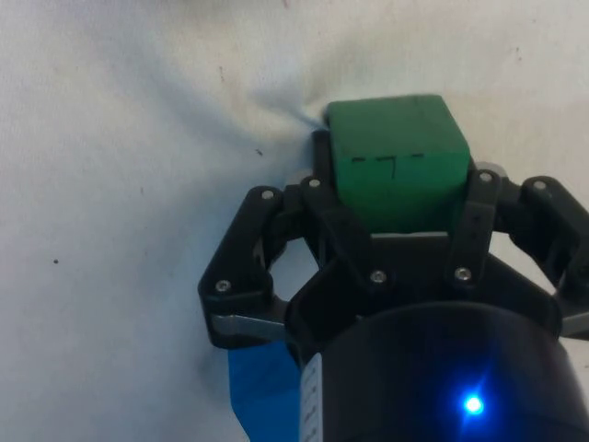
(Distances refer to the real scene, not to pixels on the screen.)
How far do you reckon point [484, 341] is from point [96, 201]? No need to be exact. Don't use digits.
nineteen centimetres
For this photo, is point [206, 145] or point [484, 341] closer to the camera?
point [484, 341]
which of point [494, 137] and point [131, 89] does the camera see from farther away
point [494, 137]
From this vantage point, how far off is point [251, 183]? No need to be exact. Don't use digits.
twenty-six centimetres
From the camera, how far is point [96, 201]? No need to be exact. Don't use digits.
twenty-six centimetres
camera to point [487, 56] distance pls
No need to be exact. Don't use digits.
twenty-four centimetres
